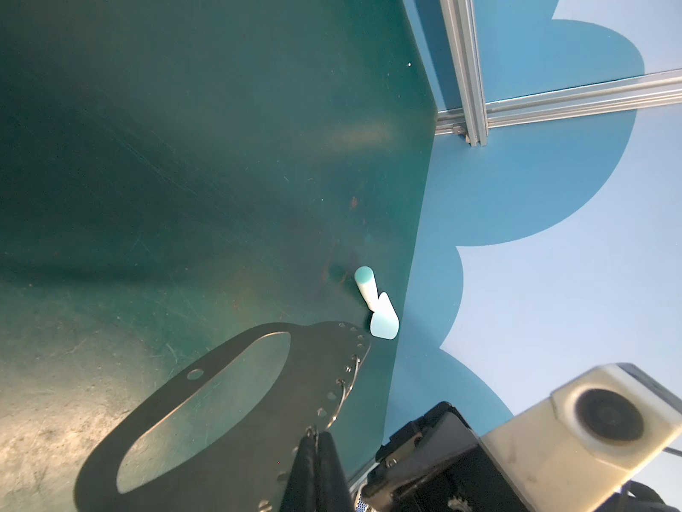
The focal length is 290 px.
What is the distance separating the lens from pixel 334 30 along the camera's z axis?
0.316 metres

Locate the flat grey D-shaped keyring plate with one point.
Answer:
(310, 376)

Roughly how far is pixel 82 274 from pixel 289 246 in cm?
16.8

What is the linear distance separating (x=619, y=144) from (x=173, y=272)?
2.407ft

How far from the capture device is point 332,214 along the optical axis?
346 mm

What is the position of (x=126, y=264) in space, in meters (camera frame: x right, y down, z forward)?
(-0.128, 0.005, 0.159)

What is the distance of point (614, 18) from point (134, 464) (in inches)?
28.33

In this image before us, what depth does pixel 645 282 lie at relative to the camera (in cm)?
52.3

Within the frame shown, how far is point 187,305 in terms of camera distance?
0.194 m

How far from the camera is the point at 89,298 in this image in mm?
144

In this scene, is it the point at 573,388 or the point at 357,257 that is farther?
the point at 357,257

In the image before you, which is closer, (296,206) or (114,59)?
(114,59)

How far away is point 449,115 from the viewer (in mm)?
655

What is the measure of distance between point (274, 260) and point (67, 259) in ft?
0.498

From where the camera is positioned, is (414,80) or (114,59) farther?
(414,80)

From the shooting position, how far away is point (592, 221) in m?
0.567

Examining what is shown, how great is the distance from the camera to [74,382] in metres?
0.139

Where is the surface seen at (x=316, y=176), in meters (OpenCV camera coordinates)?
(-0.028, -0.077, 0.312)
